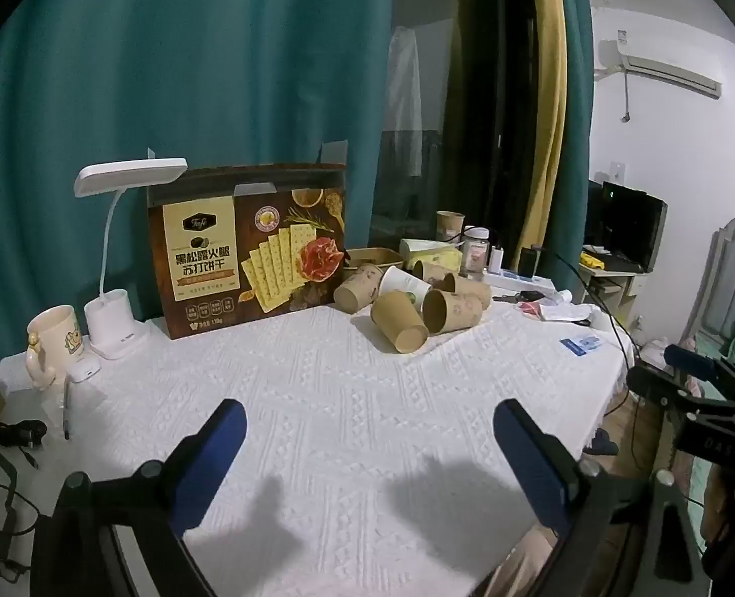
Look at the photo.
Check if the white tablecloth near (351, 373) is closer to camera than the surface at (363, 412).
(A) Yes
(B) No
Answer: B
Determine whether the surface at (572, 292) or the surface at (335, 514) is closer to the camera.
(A) the surface at (335, 514)
(B) the surface at (572, 292)
Answer: A
Estimate how far from the lens the surface at (460, 459) is.
(A) 27.8 cm
(B) 9.4 cm
(C) 16.1 cm
Answer: A
Straight-line distance, the surface at (329, 579) to the white tablecloth near (351, 373)?
(A) 49.2 cm
(B) 26.7 cm
Answer: B
Work out which of the surface at (141, 167) and the surface at (329, 579) is closer to the camera.
(A) the surface at (329, 579)
(B) the surface at (141, 167)
Answer: A
The surface at (361, 488): more than 14 cm from the lens or not?
(A) Yes
(B) No
Answer: A
